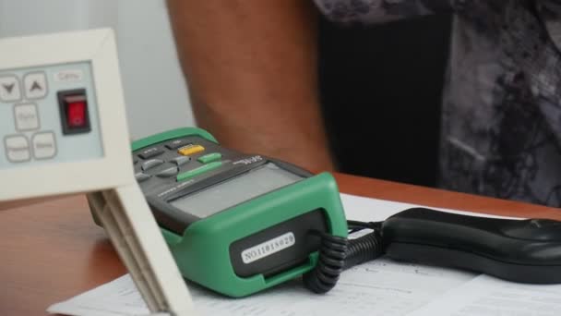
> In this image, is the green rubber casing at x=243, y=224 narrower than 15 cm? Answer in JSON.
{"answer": true}
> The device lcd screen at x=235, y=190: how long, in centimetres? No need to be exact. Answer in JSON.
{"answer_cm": 6}
